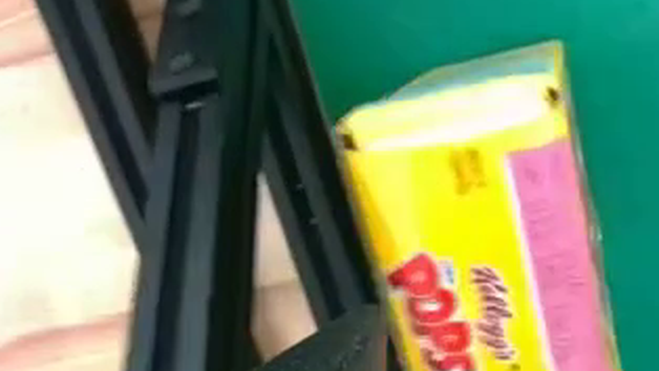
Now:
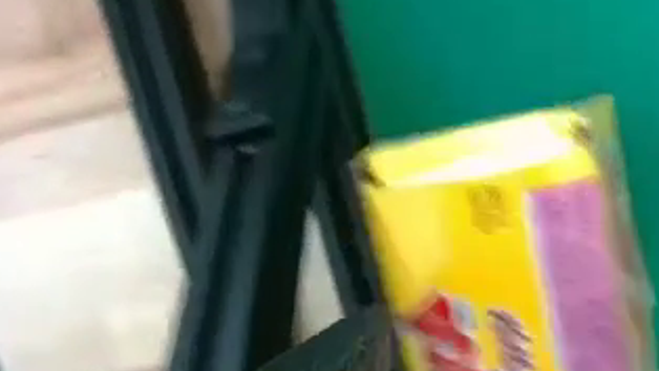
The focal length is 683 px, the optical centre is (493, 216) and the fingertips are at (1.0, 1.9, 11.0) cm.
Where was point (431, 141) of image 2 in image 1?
[408, 104]
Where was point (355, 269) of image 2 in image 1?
[304, 213]
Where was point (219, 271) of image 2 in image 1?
[173, 239]
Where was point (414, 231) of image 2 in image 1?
[394, 195]
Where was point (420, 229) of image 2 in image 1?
[401, 193]
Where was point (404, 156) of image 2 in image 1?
[382, 119]
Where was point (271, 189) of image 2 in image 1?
[221, 147]
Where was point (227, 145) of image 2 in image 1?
[174, 102]
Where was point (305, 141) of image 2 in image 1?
[250, 92]
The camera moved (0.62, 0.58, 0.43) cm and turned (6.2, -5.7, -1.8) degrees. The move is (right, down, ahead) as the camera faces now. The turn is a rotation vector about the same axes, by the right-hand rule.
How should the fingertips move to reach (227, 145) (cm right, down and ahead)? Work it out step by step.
Match in image 1: (174, 102)
Lens distortion: small
Corrected for the turn = (174, 102) rotated by (-6.2, 5.7, 1.8) degrees = (259, 172)
Disparity in x = 259 − 227 = 32 px
Pixels from centre = 259 − 493 = -234 px
Depth = (focal length × move right − pixels from centre × move ahead) ÷ disparity = (683 × 0.62 − (-234) × 0.43) ÷ 32 = (423.46 − (-100.62)) ÷ 32 = 524.08 ÷ 32 = 16.4 cm
Right of the camera = (x − centre x) × depth ÷ focal length = (227 − 493) × 16.4 ÷ 683 = -6.4 cm
Down from the camera = (y − centre y) × depth ÷ focal length = (145 − 216) × 16.4 ÷ 683 = -1.7 cm
From the fingertips = (right, down, depth) − fingertips = (-6.4, -1.7, 16.4) − (1.0, 1.9, 11.0) = (-7.4, -3.6, 5.4) cm
Is that point where the fingertips would close? no
